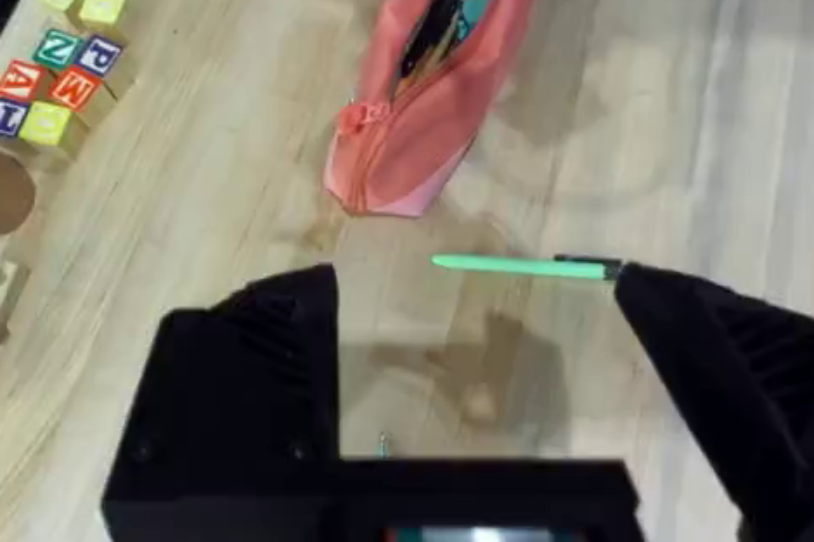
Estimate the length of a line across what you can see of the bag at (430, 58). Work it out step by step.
Physical span ≈ 8.6 cm
Edge pixels: (373, 35), (498, 87)
Span in the image = √((498 − 373)² + (87 − 35)²) = 135 px
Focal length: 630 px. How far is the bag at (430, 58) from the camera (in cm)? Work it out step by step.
Depth = focal length × physical span / span in the image = 630 × 8.6 / 135 = 40.1 cm
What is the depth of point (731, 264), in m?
0.427
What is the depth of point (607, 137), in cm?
45.9
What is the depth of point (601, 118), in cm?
46.4
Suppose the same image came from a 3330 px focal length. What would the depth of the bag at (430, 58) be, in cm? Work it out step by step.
Depth = focal length × physical span / span in the image = 3330 × 8.6 / 135 = 212.1 cm
